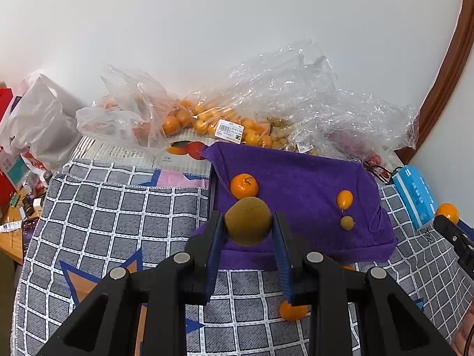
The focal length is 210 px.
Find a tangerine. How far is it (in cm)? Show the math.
Location: (244, 185)
Endpoints: (229, 189), (257, 183)
Apparent size = √((257 − 229)² + (189 − 183)²) = 29 px
Physical size ≈ 4.2 cm
Distance = focal length × physical size ÷ apparent size = 210 × 4.2 ÷ 29 = 30.4 cm
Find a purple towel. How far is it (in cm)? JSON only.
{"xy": [303, 185], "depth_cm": 39.2}
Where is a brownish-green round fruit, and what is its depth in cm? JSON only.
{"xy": [248, 219], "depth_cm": 10.8}
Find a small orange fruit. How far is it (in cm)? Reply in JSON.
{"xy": [292, 310], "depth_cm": 20.8}
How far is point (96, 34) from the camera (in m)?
0.320
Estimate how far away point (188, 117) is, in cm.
43.1
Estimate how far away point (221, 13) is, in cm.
34.6
